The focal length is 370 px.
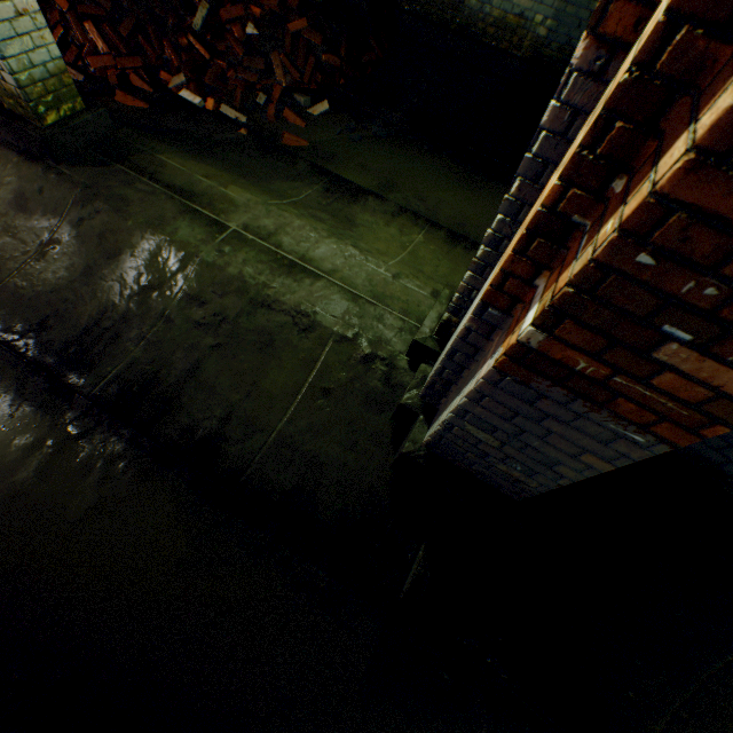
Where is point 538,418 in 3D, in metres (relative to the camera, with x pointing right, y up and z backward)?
(0.71, -0.21, -1.50)

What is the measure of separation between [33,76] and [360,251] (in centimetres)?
279

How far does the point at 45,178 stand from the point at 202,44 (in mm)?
3050

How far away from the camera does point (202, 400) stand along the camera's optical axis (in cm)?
267

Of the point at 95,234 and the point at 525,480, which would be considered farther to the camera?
the point at 95,234

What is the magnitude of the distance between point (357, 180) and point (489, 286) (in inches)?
139

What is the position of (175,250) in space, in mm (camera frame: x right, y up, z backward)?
(-1517, 925, -2916)

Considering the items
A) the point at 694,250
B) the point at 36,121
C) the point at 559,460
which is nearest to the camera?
the point at 694,250

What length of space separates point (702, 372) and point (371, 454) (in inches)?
75.8

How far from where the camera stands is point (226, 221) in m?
3.11

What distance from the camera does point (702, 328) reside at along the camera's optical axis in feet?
2.99

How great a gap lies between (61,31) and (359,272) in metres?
4.63

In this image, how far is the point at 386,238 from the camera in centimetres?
370

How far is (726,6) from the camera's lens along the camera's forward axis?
72 cm

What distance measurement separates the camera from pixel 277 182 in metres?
3.88

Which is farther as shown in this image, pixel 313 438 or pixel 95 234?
pixel 95 234

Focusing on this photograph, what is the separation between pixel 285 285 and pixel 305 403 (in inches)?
37.0

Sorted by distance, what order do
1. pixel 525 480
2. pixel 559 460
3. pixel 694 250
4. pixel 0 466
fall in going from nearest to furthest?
pixel 694 250 < pixel 559 460 < pixel 525 480 < pixel 0 466

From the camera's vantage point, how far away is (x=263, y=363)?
2762 millimetres

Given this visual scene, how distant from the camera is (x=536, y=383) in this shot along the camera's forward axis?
53.3 inches

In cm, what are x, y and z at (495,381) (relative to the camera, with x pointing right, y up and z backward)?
(52, -6, -147)

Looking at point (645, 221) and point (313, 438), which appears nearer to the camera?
point (645, 221)

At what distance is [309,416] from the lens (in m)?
2.67
